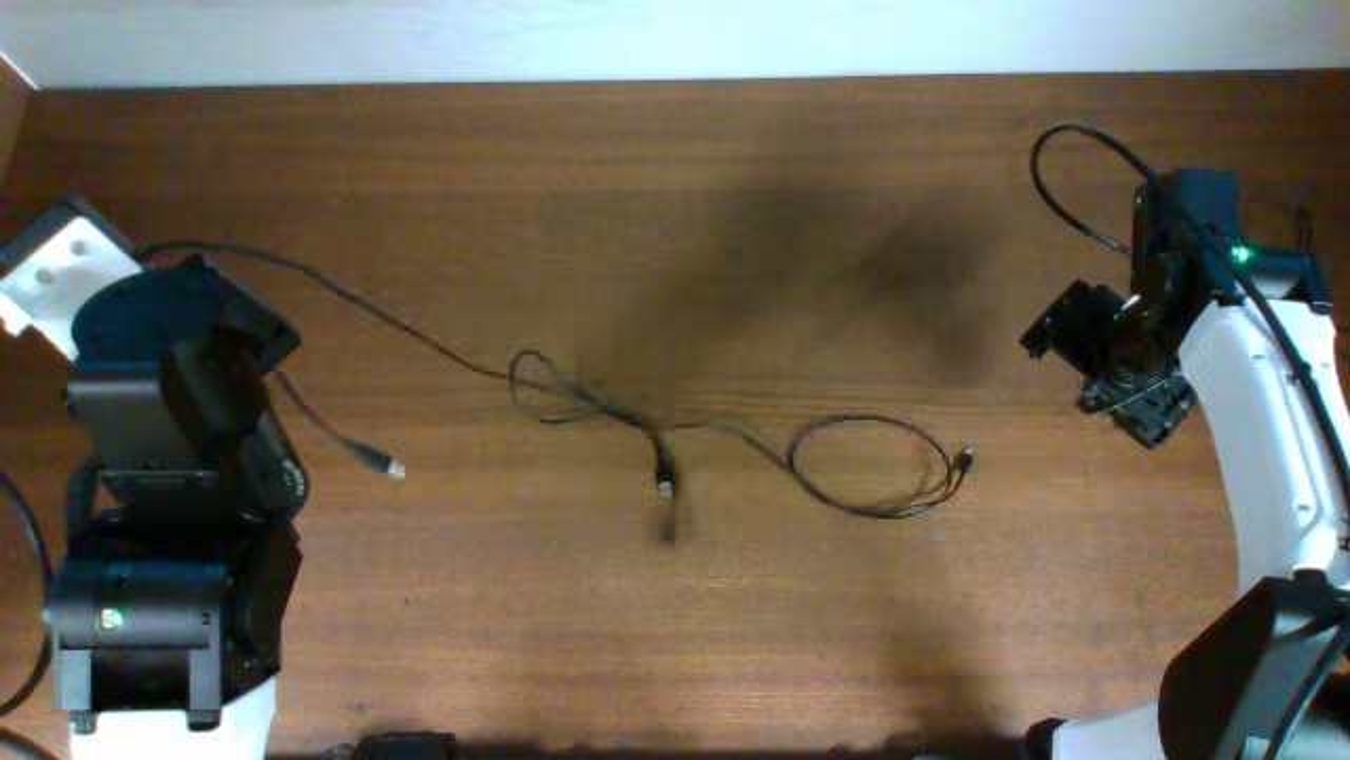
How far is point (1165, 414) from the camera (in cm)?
71.5
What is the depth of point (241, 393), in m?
0.410
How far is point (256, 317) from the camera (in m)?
0.508
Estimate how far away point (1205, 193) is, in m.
0.623
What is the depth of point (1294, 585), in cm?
41.9
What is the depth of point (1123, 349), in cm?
66.9
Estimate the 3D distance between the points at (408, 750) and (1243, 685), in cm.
53.6
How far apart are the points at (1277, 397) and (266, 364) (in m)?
0.532
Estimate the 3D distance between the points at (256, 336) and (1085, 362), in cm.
57.4
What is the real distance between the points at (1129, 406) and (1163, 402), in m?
0.025
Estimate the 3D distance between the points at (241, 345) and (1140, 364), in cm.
56.4
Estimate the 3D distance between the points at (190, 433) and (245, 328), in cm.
13.6
